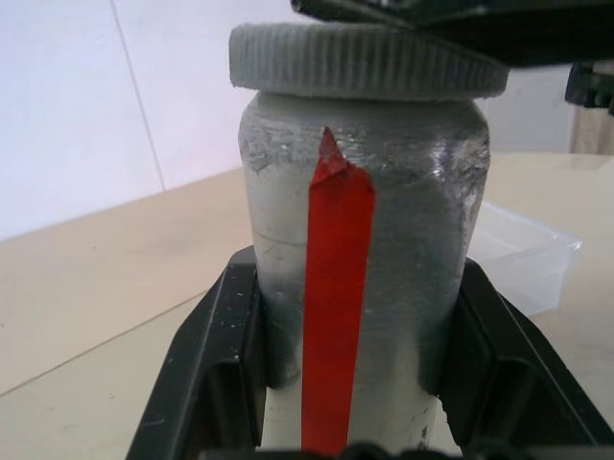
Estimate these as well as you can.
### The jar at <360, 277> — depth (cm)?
6.0 cm.

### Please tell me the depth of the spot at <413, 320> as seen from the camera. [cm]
6.5 cm.

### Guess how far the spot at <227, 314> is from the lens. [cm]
6.5 cm.

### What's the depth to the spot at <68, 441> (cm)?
18.1 cm.

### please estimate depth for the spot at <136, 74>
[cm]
60.2 cm.

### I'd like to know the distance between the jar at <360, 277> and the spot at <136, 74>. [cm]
66.5 cm.

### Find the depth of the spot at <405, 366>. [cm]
6.9 cm.

